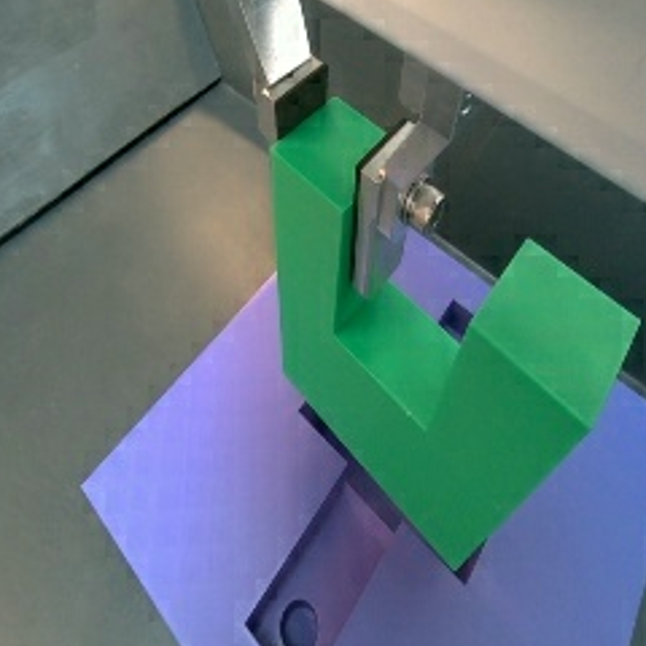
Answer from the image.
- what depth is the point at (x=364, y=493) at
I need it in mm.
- I'd say 229mm.
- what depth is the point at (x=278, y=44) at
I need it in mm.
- I'd say 126mm.
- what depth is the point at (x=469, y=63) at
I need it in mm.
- I'd say 71mm.
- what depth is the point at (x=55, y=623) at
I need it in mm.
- I'd say 230mm.
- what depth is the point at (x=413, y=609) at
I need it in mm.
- I'd say 190mm.
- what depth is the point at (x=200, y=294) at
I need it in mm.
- I'd say 335mm.
